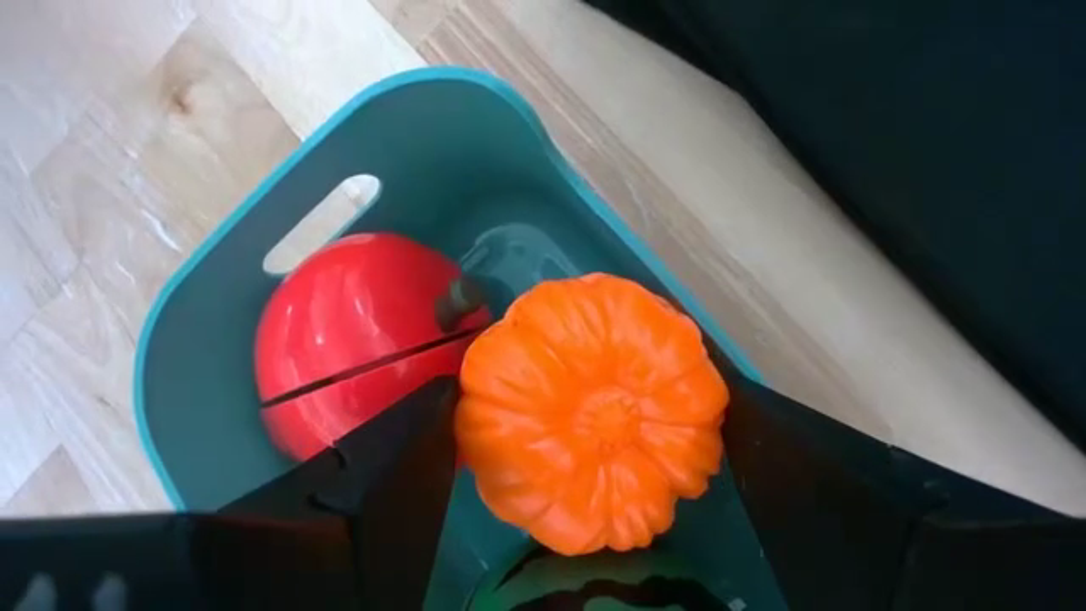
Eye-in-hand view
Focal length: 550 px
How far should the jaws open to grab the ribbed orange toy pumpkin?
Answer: Something like 5.0 cm.
